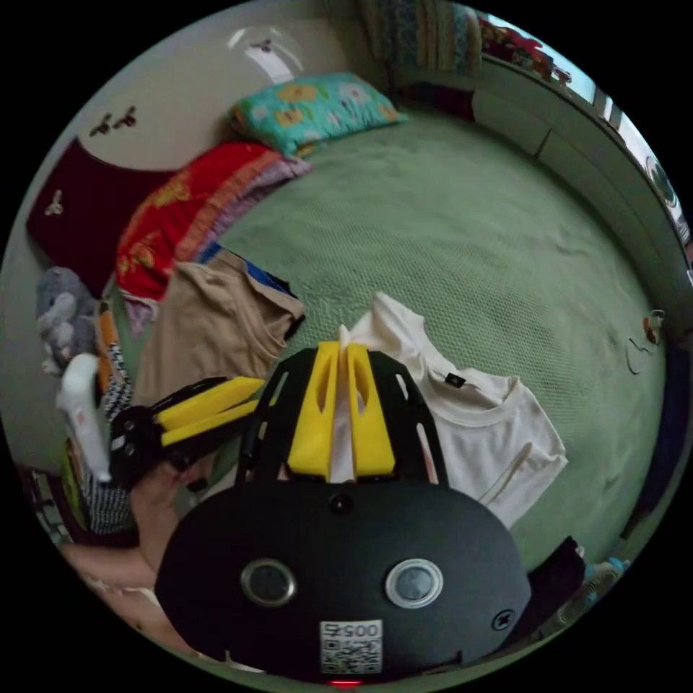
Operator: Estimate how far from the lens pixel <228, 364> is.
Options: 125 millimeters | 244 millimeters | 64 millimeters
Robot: 244 millimeters
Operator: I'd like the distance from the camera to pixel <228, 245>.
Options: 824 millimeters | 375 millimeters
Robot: 375 millimeters
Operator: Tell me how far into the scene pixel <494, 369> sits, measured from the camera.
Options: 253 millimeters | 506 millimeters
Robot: 253 millimeters
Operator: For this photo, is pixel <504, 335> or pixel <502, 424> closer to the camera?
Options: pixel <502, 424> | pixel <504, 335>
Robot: pixel <502, 424>
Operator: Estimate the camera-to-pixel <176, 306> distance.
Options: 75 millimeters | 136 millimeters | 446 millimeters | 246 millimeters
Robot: 246 millimeters
